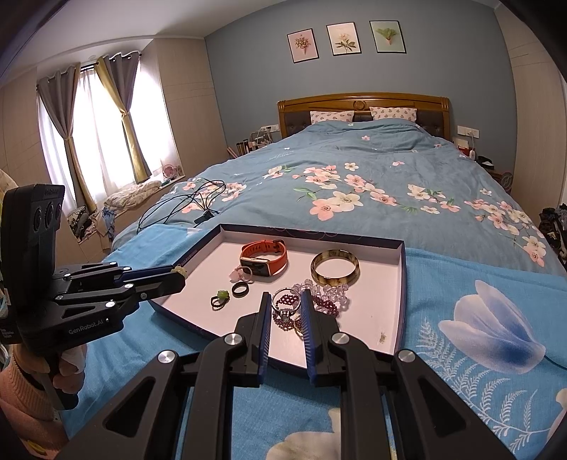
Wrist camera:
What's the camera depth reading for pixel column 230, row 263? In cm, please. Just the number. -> 32.3
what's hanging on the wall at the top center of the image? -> Three pictures of plants and flowers.
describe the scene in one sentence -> A bedroom seen from a gripper camera, with an open tray of bracelets, hair ties and a red-strapped watch on a blue floral cloth, and a second gripper held by a hand at the left.
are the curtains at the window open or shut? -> Partly open
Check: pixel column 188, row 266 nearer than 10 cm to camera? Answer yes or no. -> no
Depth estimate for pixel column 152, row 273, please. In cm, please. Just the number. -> 16.5
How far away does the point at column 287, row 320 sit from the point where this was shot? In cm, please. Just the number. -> 22.0
